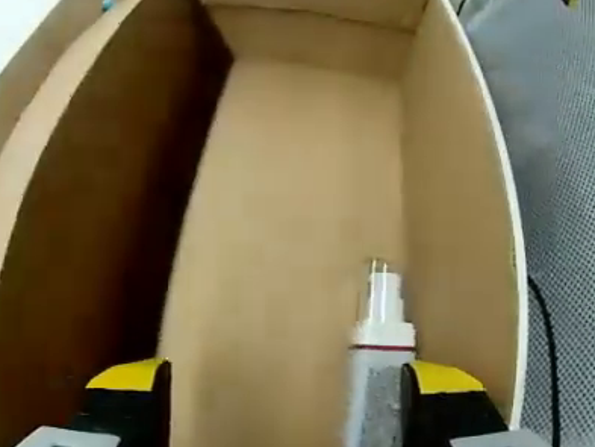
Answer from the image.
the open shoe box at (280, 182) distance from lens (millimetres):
180
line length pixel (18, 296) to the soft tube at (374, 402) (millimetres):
141
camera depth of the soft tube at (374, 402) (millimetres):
118
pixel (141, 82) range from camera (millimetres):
134
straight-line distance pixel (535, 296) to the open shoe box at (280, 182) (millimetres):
197
